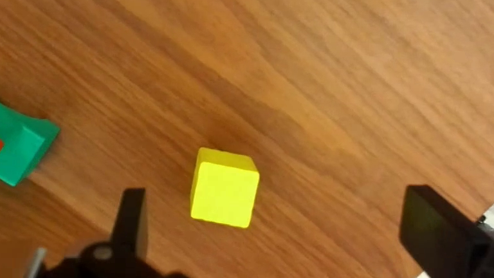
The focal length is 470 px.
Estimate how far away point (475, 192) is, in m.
0.258
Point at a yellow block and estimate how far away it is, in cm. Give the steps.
Position in the image: (227, 176)
Opposite edges: (193, 181), (255, 194)
Apparent span = √((255 - 193)² + (194 - 181)²) = 63 px
Physical span ≈ 3.1 cm
Distance = focal length × physical span / apparent span = 470 × 3.1 / 63 = 23.1 cm
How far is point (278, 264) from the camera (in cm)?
26.9
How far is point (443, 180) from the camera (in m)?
0.257
